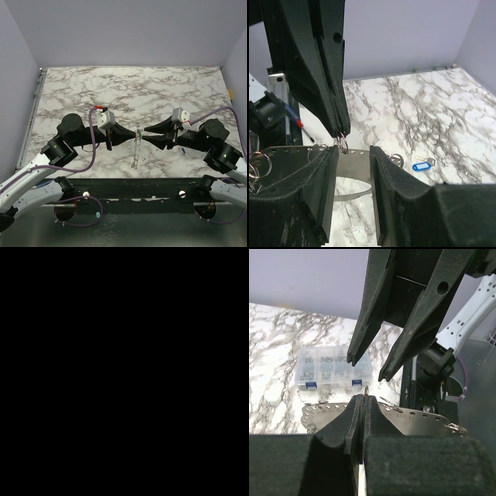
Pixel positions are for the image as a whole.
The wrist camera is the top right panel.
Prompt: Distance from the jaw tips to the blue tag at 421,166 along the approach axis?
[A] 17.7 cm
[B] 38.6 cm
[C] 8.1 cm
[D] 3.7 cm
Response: A

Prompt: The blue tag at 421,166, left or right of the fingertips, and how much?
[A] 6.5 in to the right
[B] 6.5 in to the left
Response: A

